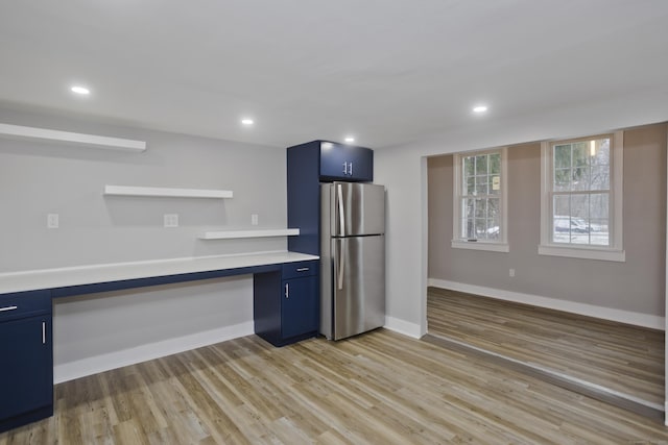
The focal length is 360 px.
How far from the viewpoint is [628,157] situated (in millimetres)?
4289

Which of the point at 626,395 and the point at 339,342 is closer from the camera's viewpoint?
the point at 626,395

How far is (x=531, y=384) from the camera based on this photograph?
115 inches

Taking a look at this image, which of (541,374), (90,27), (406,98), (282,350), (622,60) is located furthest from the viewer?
(282,350)

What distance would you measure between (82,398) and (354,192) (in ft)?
9.57

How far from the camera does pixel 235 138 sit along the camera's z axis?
381 cm

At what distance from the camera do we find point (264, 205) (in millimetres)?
4211

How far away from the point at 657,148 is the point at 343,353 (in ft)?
13.7

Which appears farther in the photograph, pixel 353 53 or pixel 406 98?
pixel 406 98

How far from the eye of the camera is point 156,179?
345 centimetres

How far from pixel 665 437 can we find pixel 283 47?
3169 millimetres

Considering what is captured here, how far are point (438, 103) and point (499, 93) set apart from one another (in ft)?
1.35

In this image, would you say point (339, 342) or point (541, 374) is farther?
point (339, 342)

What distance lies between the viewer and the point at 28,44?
1.71 meters

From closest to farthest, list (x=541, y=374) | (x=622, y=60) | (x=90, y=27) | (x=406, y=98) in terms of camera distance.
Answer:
(x=90, y=27) < (x=622, y=60) < (x=406, y=98) < (x=541, y=374)

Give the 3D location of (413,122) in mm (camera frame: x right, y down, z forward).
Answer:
(705, -885, 3207)

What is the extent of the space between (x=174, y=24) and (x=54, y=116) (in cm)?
208

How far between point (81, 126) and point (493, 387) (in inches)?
157

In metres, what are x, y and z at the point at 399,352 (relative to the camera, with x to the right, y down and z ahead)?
(0.64, 1.28, 3.57)

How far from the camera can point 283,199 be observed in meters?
4.38

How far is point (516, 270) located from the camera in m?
5.28

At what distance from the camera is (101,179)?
10.4 feet

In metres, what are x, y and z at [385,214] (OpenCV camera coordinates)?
(0.62, -0.10, 4.33)
